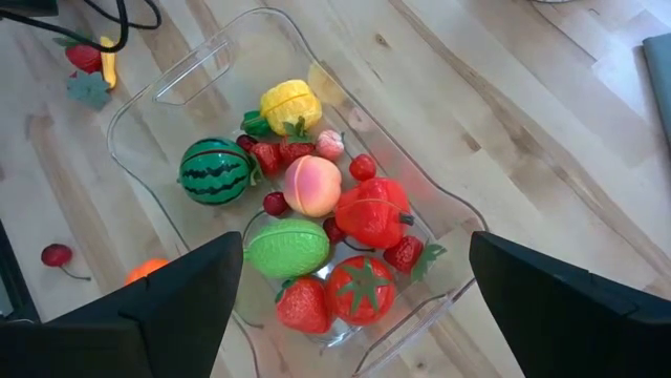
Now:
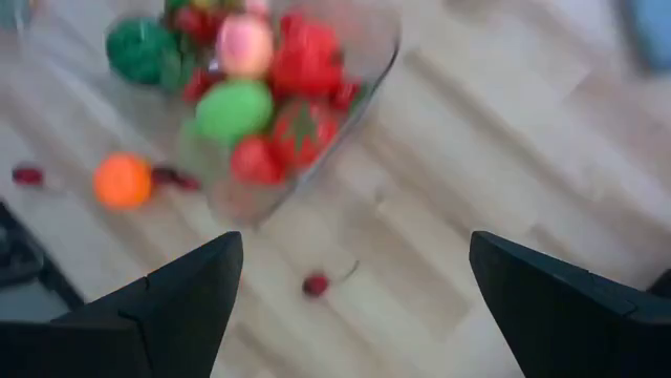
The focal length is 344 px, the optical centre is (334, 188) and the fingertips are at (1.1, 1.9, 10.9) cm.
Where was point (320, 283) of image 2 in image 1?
out of view
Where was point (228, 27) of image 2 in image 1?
[302, 167]
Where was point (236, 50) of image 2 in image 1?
[306, 191]
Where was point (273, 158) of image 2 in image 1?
[324, 309]
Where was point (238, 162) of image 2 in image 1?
[288, 304]
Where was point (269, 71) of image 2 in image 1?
[333, 213]
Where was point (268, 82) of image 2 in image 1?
[330, 220]
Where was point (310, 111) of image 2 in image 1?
[371, 270]
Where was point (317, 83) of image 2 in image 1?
[381, 241]
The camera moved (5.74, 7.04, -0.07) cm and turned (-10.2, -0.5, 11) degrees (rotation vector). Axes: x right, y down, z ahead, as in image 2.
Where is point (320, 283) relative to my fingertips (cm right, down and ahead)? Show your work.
In image 1: out of view, so can't triangulate
Depth ≈ 30.3 cm
Right of the camera = (x − centre x) × depth ÷ focal length = (320 − 334) × 30.3 ÷ 344 = -1.2 cm
Down from the camera = (y − centre y) × depth ÷ focal length = (283 − 188) × 30.3 ÷ 344 = 8.4 cm
From the fingertips = (right, down, depth) − fingertips = (-1.2, 8.4, 30.3) − (1.1, 1.9, 10.9) = (-2.3, 6.5, 19.4) cm
Between the fingers? no
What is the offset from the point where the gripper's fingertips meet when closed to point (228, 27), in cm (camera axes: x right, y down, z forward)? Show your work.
In image 1: (302, 167)
Lens distortion: small
Corrected for the turn = (302, 167) rotated by (10.2, 0.5, -11) degrees = (295, 111)
Disparity in y = 111 − 27 = 84 px
Pixels from centre = 111 − 188 = -77 px
Depth = (focal length × move down − pixels from centre × move ahead) ÷ disparity = (344 × 7.04 − (-77) × (-0.07)) ÷ 84 = (2421.76 − 5.39) ÷ 84 = 2416.37 ÷ 84 = 28.8 cm
Right of the camera = (x − centre x) × depth ÷ focal length = (228 − 334) × 28.8 ÷ 344 = -8.9 cm
Down from the camera = (y − centre y) × depth ÷ focal length = (27 − 188) × 28.8 ÷ 344 = -13.5 cm
From the fingertips = (right, down, depth) − fingertips = (-8.9, -13.5, 28.8) − (1.1, 1.9, 10.9) = (-10.0, -15.4, 17.9) cm
Between the fingers? no
